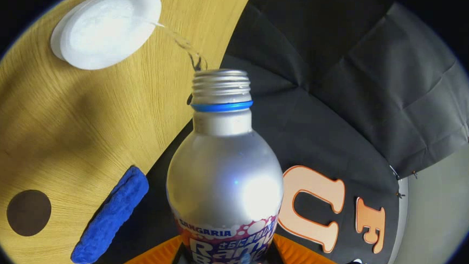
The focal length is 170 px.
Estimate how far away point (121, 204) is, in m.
0.335
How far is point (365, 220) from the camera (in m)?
0.477
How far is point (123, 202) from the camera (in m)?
0.340
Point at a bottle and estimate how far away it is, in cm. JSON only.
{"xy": [223, 171], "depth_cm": 7.2}
